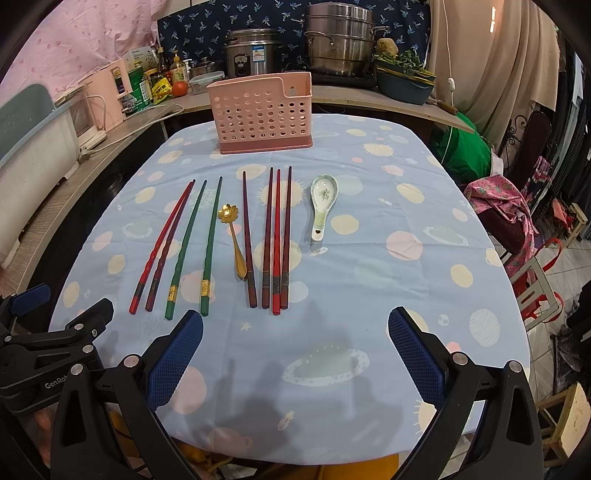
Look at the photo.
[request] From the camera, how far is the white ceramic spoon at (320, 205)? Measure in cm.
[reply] About 29.9 centimeters.
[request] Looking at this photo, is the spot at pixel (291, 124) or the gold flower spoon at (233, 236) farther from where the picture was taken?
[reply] The spot at pixel (291, 124) is further away.
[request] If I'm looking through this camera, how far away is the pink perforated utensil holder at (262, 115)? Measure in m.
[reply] 0.356 meters.
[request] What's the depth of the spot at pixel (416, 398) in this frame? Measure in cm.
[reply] About 15.1 centimeters from the camera.
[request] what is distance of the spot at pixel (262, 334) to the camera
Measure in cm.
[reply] 20.0 centimeters, roughly.
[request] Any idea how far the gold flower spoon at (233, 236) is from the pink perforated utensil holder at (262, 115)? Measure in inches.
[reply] approx 9.4 inches
